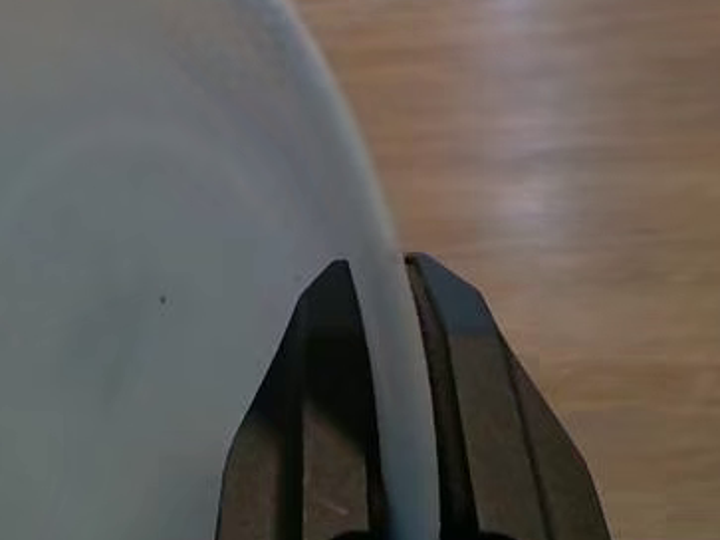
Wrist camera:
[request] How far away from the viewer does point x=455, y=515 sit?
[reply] Looks like 7 cm.
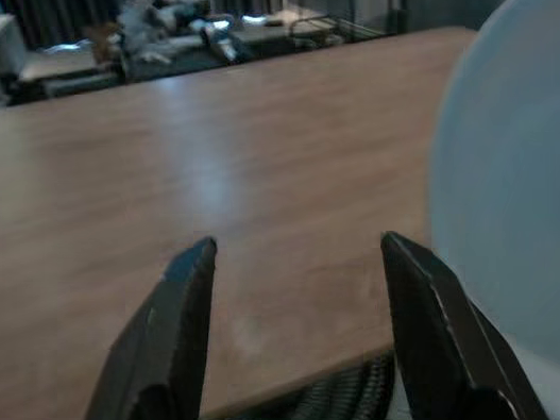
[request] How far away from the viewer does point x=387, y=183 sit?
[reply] Looks like 38 cm.
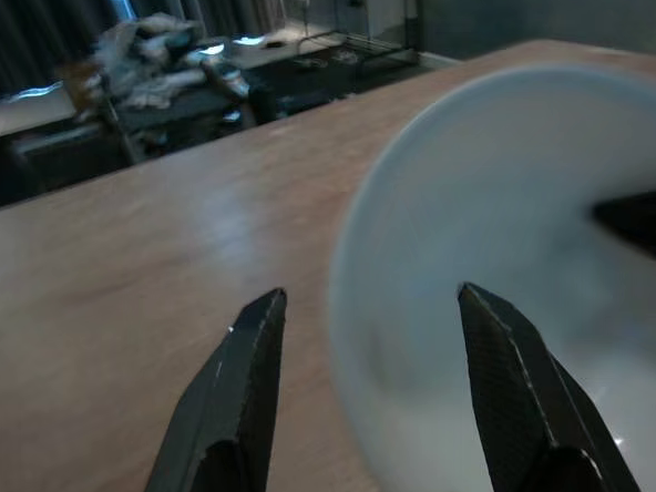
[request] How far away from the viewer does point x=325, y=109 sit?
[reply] Looks like 57 cm.
